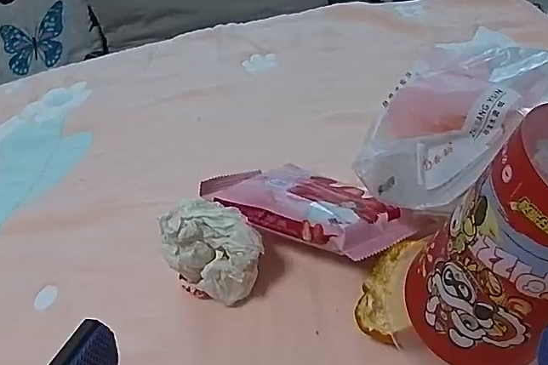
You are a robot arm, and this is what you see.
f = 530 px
Which way, leftward or rightward in the camera's view, must the crumpled paper ball be slid to knock into the pink wrapper? rightward
From the camera's view, does putting your hand on the left side of the upturned red snack cup and pushing move the upturned red snack cup toward the pink wrapper? no
The upturned red snack cup should sit in the middle of the final image. Adding canvas is not allowed, only trimming: which side, right or left? left
If you set aside whichever of the upturned red snack cup and the pink wrapper is farther from the camera, is the upturned red snack cup what remains? yes
